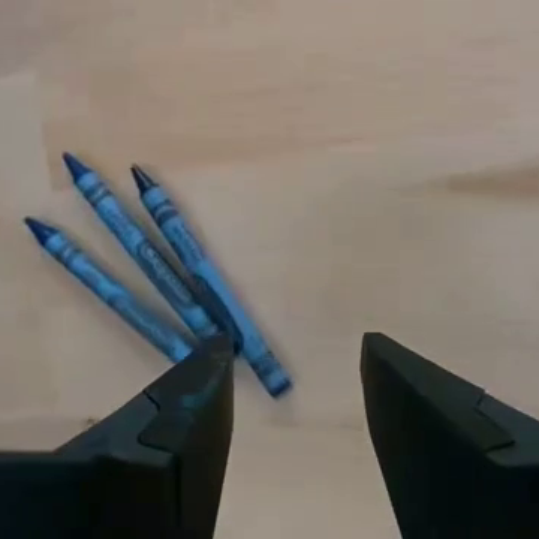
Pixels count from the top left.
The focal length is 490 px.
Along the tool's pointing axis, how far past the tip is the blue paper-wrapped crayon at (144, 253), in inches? 2.9
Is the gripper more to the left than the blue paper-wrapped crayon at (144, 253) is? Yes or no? no
